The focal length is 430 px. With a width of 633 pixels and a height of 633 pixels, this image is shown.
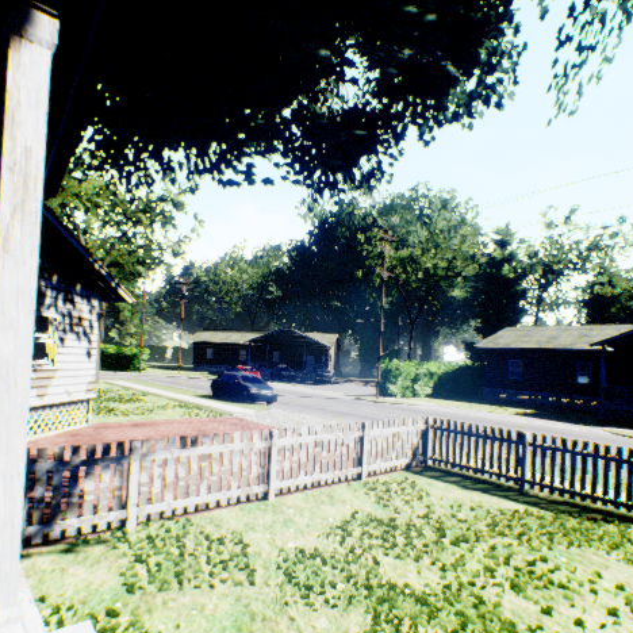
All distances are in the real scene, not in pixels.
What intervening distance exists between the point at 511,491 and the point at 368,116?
8.51 metres

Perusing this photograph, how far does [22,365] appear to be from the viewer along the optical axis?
2.43 meters

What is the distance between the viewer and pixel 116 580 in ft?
15.4

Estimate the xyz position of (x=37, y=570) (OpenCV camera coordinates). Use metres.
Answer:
(-3.27, 2.99, 4.85)

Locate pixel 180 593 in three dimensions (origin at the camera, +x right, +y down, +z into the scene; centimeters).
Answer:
(-149, 305, 450)

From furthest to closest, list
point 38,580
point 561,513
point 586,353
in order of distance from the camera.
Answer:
point 586,353
point 561,513
point 38,580

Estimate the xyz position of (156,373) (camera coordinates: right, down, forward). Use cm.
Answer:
(-1787, 665, 4817)

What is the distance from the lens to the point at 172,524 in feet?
21.0

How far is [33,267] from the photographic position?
2503 mm

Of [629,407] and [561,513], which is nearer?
[561,513]

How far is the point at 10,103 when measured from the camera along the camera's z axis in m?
2.50

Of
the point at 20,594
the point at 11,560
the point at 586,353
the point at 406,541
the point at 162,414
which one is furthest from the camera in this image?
the point at 586,353

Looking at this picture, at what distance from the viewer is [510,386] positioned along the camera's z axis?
3492cm

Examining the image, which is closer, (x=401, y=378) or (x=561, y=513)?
(x=561, y=513)

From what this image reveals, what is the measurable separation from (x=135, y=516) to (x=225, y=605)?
2502mm

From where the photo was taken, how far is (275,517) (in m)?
6.88

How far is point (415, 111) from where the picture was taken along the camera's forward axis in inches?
364

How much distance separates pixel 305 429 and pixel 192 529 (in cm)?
289

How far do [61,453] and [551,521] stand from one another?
7880 millimetres

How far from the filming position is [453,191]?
79.5 meters

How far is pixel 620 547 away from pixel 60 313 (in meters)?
14.3

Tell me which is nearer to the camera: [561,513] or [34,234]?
[34,234]

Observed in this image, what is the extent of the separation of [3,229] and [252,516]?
588 cm
